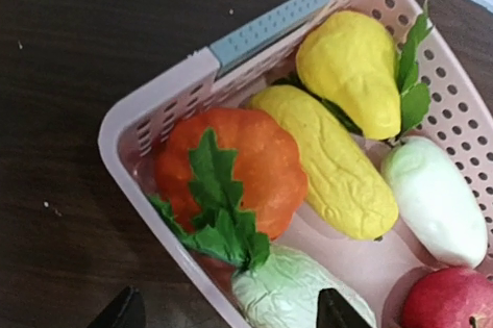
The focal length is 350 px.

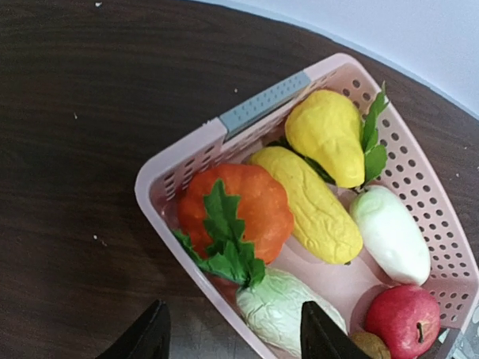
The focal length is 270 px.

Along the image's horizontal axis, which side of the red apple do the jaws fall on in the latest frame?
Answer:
left
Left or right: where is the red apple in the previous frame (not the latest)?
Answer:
right
